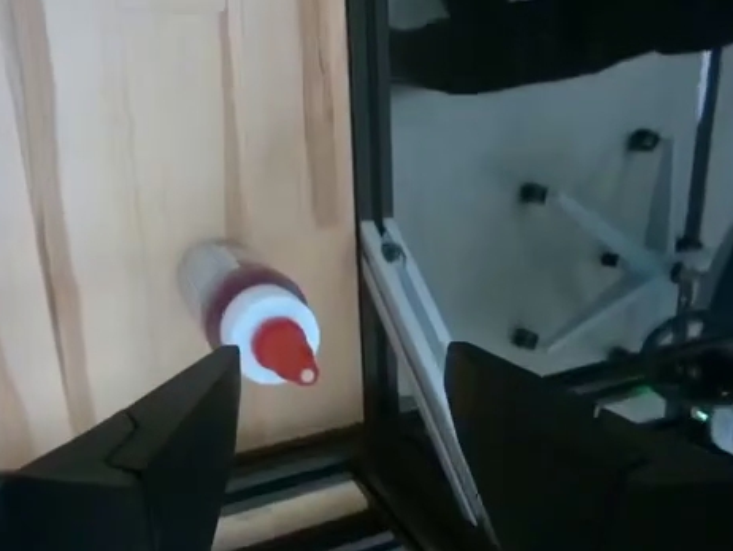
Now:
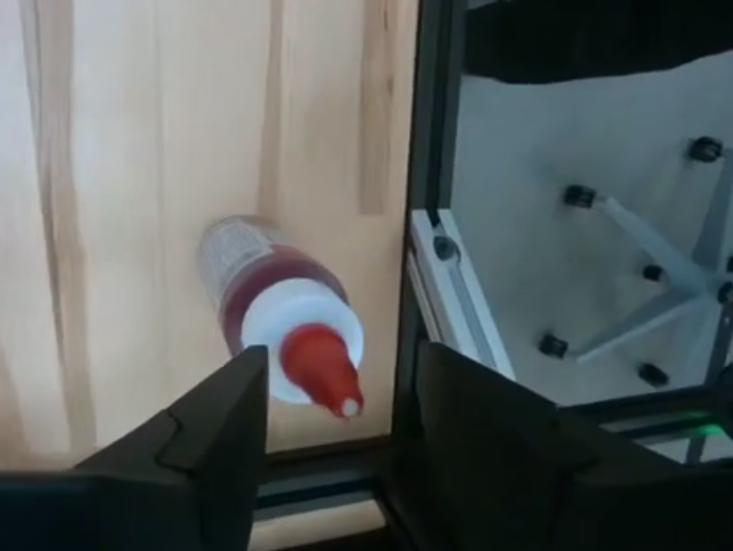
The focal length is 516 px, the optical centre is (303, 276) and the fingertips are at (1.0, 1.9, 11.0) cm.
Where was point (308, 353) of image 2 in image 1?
[272, 338]
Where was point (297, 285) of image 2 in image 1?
[261, 290]
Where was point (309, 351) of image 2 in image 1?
[273, 336]
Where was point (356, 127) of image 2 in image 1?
[304, 154]
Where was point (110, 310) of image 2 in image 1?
[104, 334]
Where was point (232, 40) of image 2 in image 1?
[190, 90]
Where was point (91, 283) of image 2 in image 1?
[86, 311]
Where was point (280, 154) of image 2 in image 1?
[240, 184]
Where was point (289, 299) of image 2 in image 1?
[255, 302]
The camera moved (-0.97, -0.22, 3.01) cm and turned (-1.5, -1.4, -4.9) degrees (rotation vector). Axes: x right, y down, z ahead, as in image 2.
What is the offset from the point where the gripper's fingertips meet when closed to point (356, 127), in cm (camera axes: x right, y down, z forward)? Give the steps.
In image 1: (304, 154)
Lens distortion: small
Corrected for the turn = (304, 154) rotated by (1.5, 1.4, 4.9) degrees = (328, 141)
Disparity in x = 328 - 356 = -28 px
Pixels from centre = 328 - 303 = 25 px
Depth = (focal length * move right - pixels from centre * move ahead) / disparity = (516 * (-0.97) - 25 * 3.01) / (-28) = (-500.52 - 75.25) / (-28) = -575.77 / (-28) = 20.6 cm
Right of the camera = (x - centre x) * depth / focal length = (356 - 303) * 20.6 / 516 = 2.1 cm
Down from the camera = (y - centre y) * depth / focal length = (127 - 276) * 20.6 / 516 = -5.9 cm
Offset = (right, down, depth) - fingertips = (2.1, -5.9, 20.6) - (1.0, 1.9, 11.0) = (1.1, -7.8, 9.6) cm
Is that point where the fingertips would close? no
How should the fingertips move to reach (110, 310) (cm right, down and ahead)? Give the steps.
In image 1: (104, 334)
Lens distortion: small
Corrected for the turn = (104, 334) rotated by (1.5, 1.4, 4.9) degrees = (115, 303)
Disparity in y = 303 - 310 = -7 px, too small to triangulate
Depth: about 20.6 cm
Right of the camera = (x - centre x) * depth / focal length = (110 - 303) * 20.6 / 516 = -7.7 cm
Down from the camera = (y - centre y) * depth / focal length = (310 - 276) * 20.6 / 516 = 1.4 cm
Offset = (right, down, depth) - fingertips = (-7.7, 1.4, 20.6) - (1.0, 1.9, 11.0) = (-8.7, -0.5, 9.6) cm
Is that point where the fingertips would close? no
